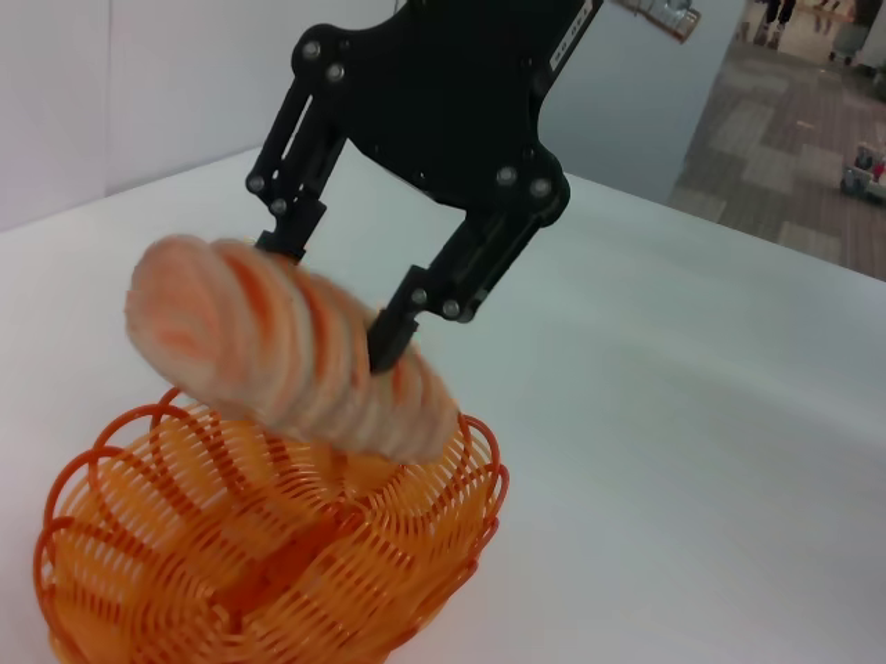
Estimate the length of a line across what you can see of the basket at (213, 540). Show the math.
True size ≈ 14.2 cm
Opposite edges: (43, 527), (496, 527)
Size in pixels = 496 - 43 = 453 px
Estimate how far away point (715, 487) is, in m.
0.417
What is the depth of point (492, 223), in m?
0.199
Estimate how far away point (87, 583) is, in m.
0.260
